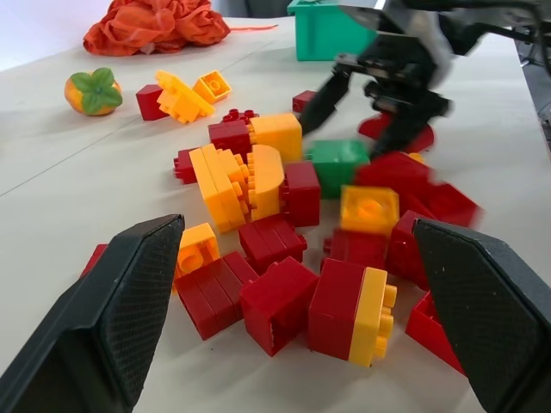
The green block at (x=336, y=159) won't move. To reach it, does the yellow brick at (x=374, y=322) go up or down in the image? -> Up.
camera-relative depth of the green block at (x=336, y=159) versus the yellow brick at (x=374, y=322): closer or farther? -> Farther.
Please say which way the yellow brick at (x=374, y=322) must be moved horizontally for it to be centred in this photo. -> Left.
